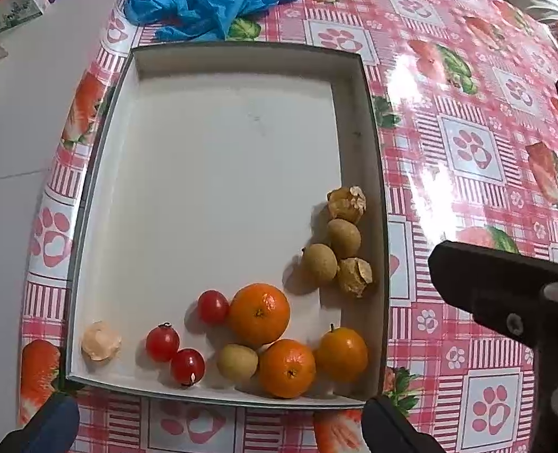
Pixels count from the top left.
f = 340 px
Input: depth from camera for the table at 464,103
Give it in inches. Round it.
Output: 13 in or so.
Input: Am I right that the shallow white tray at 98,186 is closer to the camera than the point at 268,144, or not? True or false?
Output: true
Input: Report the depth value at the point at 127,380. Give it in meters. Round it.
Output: 0.21 m from the camera.
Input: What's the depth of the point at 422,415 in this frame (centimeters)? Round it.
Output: Its depth is about 22 cm.
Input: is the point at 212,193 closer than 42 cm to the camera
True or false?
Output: true
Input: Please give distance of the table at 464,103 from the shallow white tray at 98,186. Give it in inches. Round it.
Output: They're about 15 in apart.
